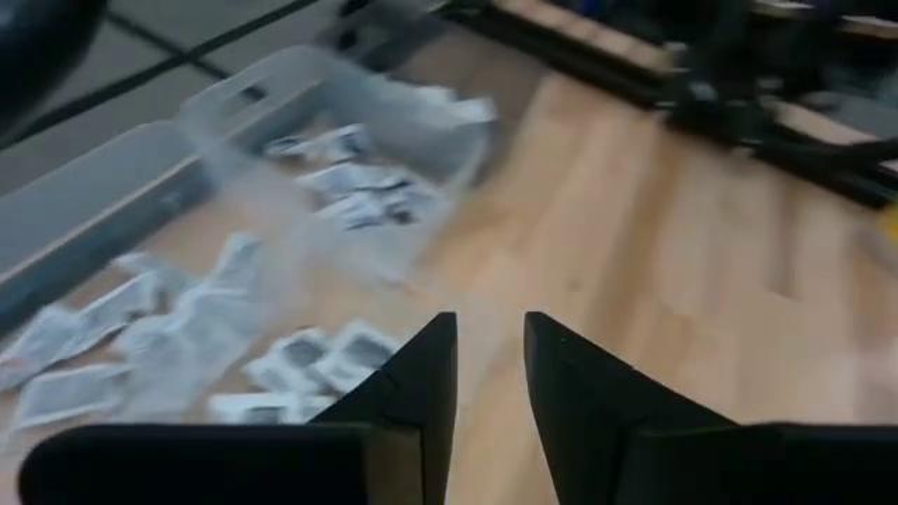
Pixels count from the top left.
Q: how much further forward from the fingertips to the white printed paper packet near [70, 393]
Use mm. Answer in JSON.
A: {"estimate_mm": 121}
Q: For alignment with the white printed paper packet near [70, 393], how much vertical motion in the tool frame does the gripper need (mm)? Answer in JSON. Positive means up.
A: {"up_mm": -108}
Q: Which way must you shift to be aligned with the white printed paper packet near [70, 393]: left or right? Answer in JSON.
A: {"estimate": "left"}
